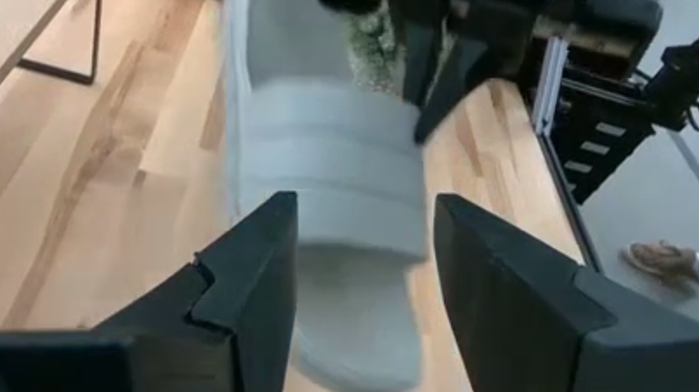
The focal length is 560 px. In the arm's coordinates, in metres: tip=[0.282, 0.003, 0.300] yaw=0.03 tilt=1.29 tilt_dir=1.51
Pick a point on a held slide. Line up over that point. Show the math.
Held slide: pixel (330, 148)
Going straight down, the gripper lands: below the picture
Error right in the picture ≈ 0.021 m
Error up in the picture ≈ 0.119 m
Picture right, in the arm's axes = (cos(yaw), sin(yaw)) = (cos(0.03), sin(0.03)) = (1.000, 0.030)
Picture up, in the arm's axes = (-sin(yaw), cos(yaw)) = (-0.030, 1.000)
Move = error right * picture right + error up * picture up = 0.021 * (1.000, 0.030) + 0.119 * (-0.030, 1.000) = (0.017, 0.120) m
Goal = tip + move = (0.282, 0.003) + (0.017, 0.120) = (0.299, 0.123) m
Length of the move = sqrt(0.017^2 + 0.120^2) = 0.121 m
Lined up before moving (within 0.02 m)? 0.121 >= 0.02, so no
